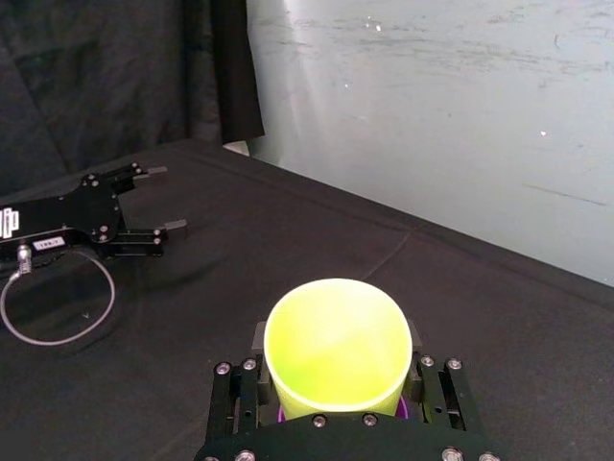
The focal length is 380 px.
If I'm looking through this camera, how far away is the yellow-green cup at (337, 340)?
18 cm
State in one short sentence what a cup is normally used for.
It is normally used for holding drinks.
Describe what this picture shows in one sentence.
A gripper holds a bright yellow-green cup above a black cloth-covered surface, with another black robotic gripper at the left and a scuffed pale wall behind.
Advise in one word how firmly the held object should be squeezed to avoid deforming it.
Gently
